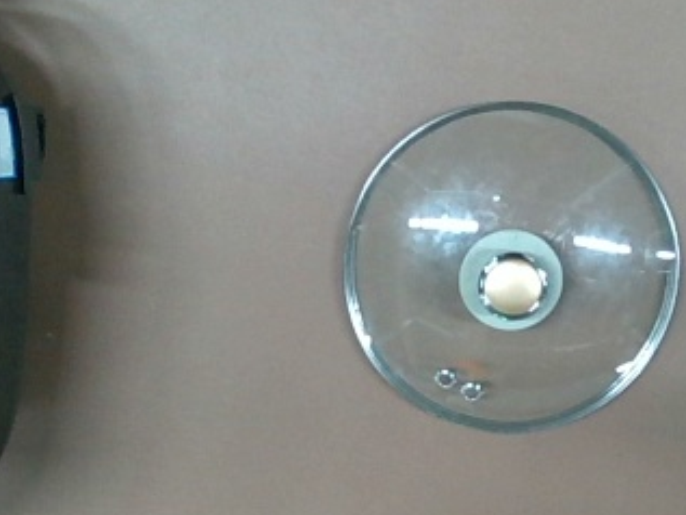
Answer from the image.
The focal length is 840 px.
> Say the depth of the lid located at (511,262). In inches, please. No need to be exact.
Approximately 22 in
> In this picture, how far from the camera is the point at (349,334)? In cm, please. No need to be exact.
Approximately 63 cm
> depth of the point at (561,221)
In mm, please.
Approximately 592 mm
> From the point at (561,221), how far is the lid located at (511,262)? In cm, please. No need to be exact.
Approximately 7 cm
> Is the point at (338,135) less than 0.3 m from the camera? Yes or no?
No
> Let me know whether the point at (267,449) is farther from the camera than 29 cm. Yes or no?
Yes
